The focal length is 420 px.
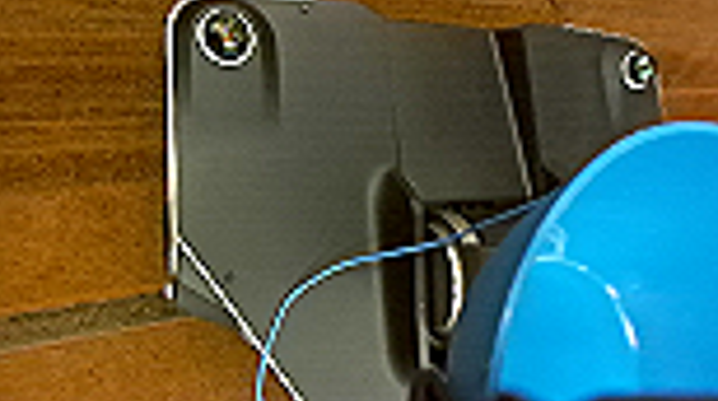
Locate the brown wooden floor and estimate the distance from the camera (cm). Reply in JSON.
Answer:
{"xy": [72, 160], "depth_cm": 47.4}

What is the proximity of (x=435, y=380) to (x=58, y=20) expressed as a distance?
2.037 feet

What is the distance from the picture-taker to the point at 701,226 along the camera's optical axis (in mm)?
154

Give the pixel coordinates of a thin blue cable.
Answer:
(356, 263)

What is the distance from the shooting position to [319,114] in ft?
1.45

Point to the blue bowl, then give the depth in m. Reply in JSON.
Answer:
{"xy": [631, 277], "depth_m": 0.170}

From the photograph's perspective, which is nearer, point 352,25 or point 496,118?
point 352,25

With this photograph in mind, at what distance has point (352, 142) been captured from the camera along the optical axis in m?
0.44

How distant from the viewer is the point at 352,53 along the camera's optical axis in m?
0.46

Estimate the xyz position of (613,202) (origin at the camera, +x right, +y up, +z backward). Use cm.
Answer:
(9.4, -0.1, -15.5)

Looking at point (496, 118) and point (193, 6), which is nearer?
point (193, 6)

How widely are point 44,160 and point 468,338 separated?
0.59 m

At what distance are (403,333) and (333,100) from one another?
0.816ft

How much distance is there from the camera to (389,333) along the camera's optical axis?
0.41 meters

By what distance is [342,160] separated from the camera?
43.7cm

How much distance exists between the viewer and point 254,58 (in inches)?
16.97

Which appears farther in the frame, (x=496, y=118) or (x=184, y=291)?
(x=496, y=118)

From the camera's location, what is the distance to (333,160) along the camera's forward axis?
43.5 cm

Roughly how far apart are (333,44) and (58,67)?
12.66 inches

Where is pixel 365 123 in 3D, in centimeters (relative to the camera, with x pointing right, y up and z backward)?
(0.8, 8.2, -45.1)
